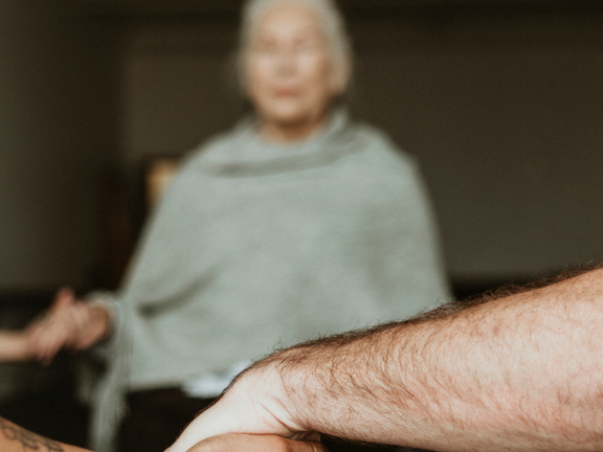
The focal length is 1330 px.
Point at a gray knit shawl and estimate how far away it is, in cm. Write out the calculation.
Pixel: (267, 258)
Edges: (104, 348), (418, 174)
Apparent size = √((418 - 104)² + (348 - 174)²) = 359 px
Real size ≈ 59.4 cm
Distance from the camera = focal length · real size / apparent size = 1330 · 59.4 / 359 = 220.1 cm
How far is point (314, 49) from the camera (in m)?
2.193
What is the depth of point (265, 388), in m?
1.303
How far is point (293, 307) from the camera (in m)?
2.145
